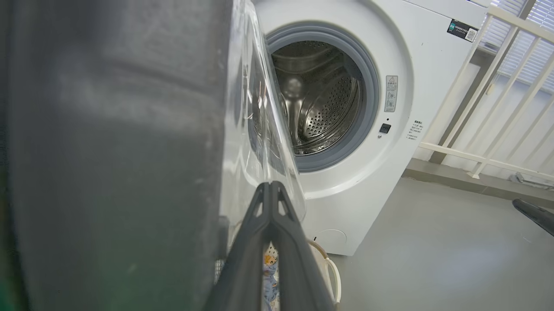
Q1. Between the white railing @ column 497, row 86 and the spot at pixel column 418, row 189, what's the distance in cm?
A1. ~70.4 cm

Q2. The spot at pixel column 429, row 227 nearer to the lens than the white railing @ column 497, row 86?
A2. Yes

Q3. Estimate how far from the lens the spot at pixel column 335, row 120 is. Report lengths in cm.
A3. ~50.5 cm

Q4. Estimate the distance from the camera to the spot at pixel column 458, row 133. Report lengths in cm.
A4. ~127.4 cm

